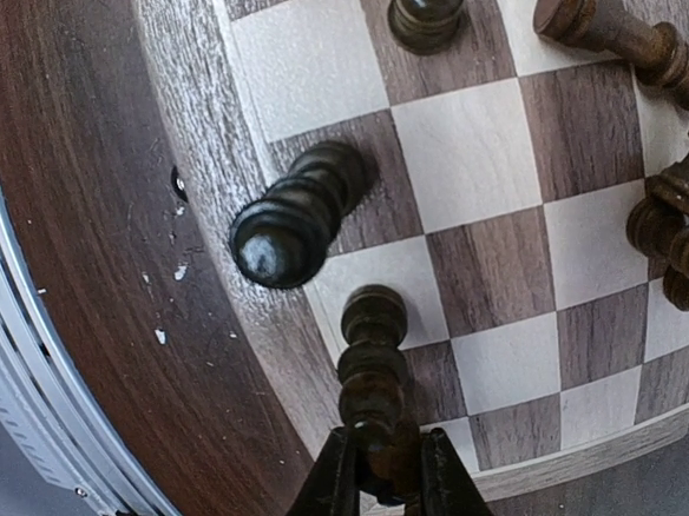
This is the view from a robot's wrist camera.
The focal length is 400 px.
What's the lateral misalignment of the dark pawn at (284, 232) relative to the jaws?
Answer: Left 0.5 inches.
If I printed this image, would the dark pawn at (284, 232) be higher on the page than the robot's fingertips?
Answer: Yes.
